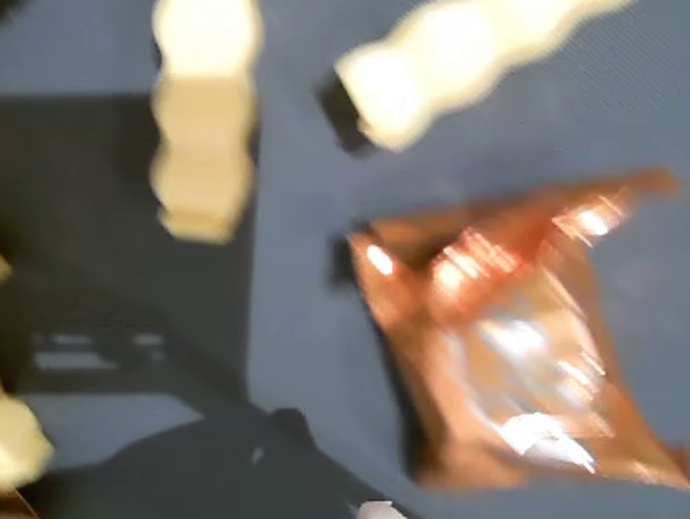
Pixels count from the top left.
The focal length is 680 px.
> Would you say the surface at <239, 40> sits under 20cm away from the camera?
yes
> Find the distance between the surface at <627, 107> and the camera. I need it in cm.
Approximately 11.7cm.
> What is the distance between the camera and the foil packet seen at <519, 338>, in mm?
Close to 106mm.
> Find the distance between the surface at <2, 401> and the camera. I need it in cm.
Close to 11.8cm.
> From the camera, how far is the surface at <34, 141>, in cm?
It's about 11.2cm away.
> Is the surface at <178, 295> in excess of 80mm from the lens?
yes
